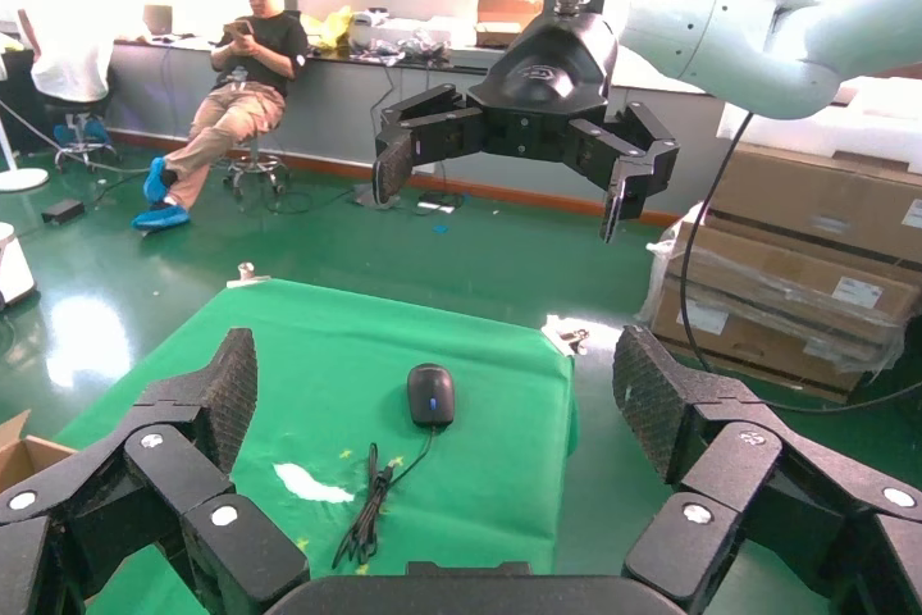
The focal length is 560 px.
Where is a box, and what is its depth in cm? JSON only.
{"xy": [843, 210], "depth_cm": 155.2}
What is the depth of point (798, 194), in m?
1.60
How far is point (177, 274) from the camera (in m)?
2.48
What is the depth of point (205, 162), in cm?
297.8
